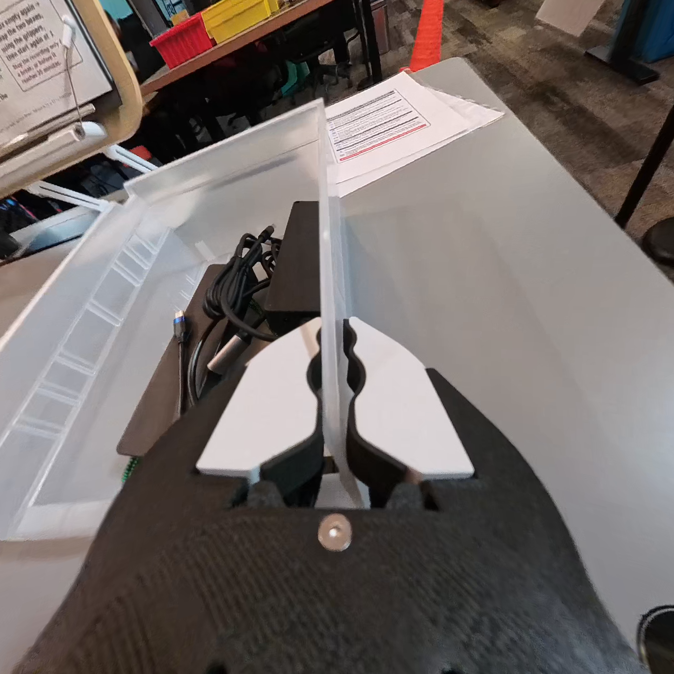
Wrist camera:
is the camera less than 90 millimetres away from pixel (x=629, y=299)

no

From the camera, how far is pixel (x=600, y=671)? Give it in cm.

approx. 3.7 centimetres

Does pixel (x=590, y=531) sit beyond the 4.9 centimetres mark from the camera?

yes

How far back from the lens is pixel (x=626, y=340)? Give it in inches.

approx. 6.2 inches

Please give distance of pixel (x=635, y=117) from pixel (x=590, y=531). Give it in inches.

approx. 80.8 inches

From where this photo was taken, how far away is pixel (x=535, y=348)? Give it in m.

approx. 0.171 metres

